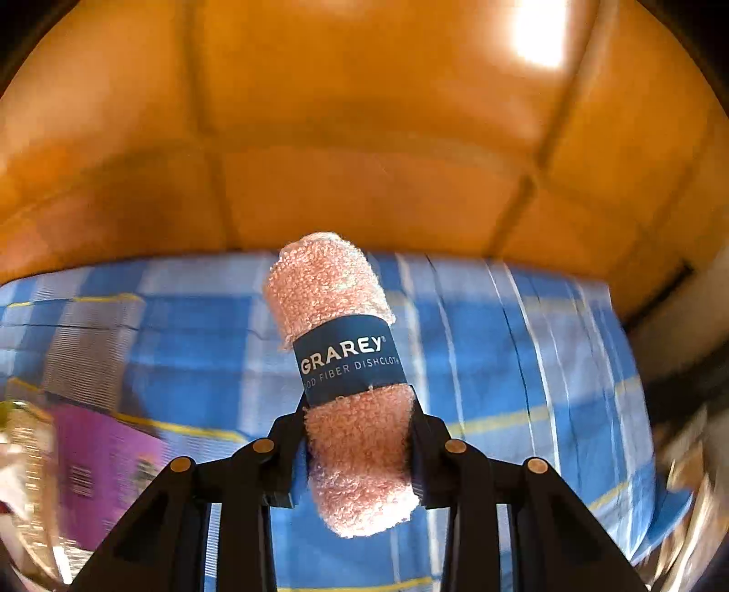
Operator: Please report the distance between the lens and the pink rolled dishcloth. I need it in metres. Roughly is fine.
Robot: 0.09m
